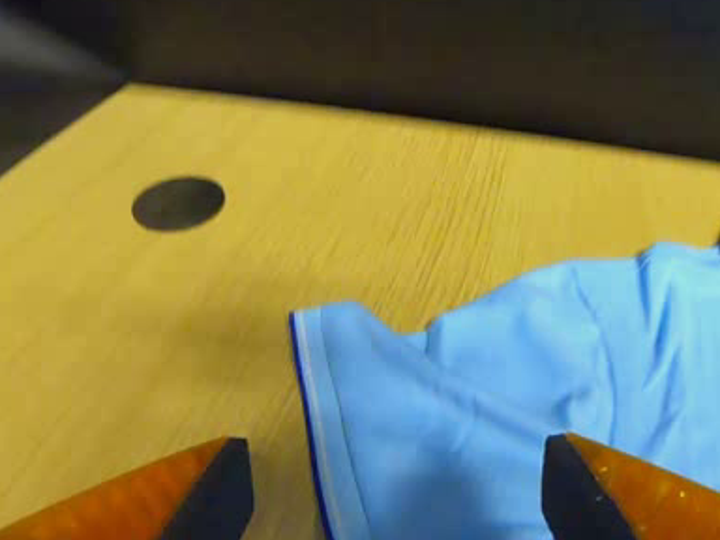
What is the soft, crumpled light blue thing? It is a piece of fabric, possibly a garment, with a dark blue edge.
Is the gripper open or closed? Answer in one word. Open
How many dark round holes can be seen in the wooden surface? Just one
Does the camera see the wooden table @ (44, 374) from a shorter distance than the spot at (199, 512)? No
